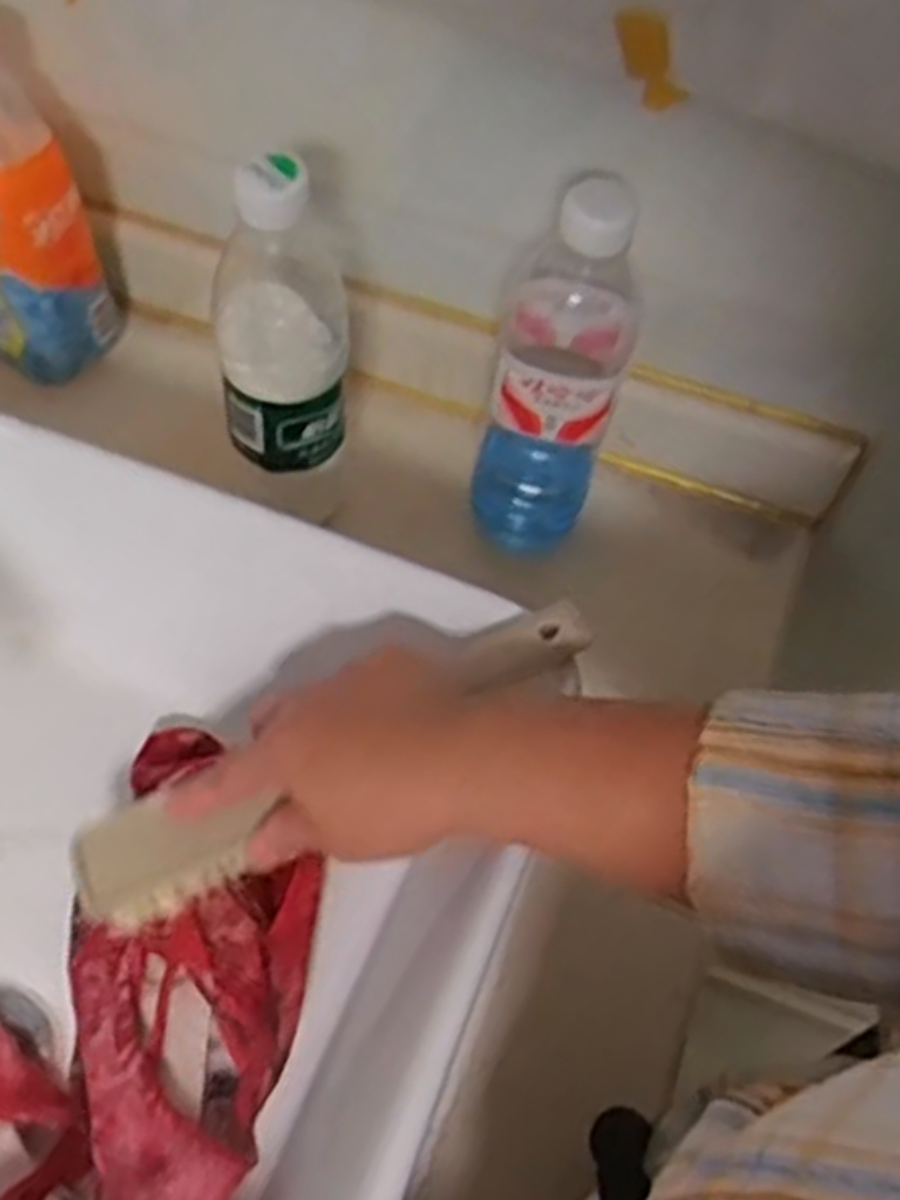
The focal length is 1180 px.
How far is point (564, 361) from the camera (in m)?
0.562
